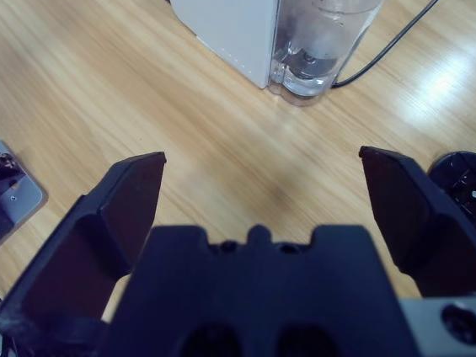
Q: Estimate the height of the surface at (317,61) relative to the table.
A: 8.4 centimetres.
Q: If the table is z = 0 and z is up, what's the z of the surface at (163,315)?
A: 24.0 centimetres.
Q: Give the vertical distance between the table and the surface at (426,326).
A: 24.2 centimetres.
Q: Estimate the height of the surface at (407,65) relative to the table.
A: 0.0 centimetres.
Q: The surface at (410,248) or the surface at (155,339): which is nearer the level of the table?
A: The surface at (410,248).
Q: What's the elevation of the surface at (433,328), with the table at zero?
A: 24.2 centimetres.
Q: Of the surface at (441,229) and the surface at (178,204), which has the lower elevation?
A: The surface at (178,204).
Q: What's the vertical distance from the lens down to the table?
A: 28.9 centimetres.
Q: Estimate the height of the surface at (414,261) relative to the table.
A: 20.5 centimetres.
